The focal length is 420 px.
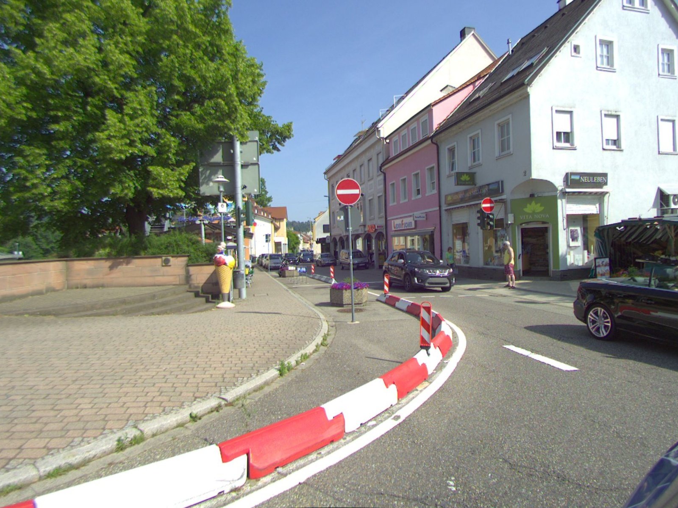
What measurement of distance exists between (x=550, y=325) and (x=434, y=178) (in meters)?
17.1

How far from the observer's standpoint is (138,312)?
10.2 meters

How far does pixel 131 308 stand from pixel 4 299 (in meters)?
3.20

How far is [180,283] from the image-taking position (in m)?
14.0

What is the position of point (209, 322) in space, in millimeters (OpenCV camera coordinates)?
(-2753, 1407, 8931)

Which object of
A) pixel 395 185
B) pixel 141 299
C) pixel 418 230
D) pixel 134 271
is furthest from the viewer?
pixel 395 185

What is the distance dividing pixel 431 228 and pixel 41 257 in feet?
62.3

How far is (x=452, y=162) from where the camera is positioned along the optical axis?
2283 cm

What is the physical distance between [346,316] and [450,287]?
7181 mm

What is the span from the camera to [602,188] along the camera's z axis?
1718 cm

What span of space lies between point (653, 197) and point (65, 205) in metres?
22.9

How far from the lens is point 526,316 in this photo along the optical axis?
9919 mm

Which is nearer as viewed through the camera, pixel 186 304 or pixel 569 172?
pixel 186 304

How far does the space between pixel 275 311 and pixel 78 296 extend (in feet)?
17.4

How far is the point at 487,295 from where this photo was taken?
14.4 m

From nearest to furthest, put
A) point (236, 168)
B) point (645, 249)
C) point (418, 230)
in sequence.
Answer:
1. point (236, 168)
2. point (645, 249)
3. point (418, 230)

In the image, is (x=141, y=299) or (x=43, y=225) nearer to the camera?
(x=141, y=299)

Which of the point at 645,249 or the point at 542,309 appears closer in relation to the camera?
the point at 542,309

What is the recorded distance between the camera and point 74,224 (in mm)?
17592

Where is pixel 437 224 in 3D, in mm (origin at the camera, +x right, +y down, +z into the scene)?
(5729, -1674, 24456)

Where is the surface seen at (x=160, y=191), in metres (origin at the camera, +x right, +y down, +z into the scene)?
(-5.28, -1.80, 12.43)

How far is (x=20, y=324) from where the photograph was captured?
7787mm

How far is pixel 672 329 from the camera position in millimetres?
6183
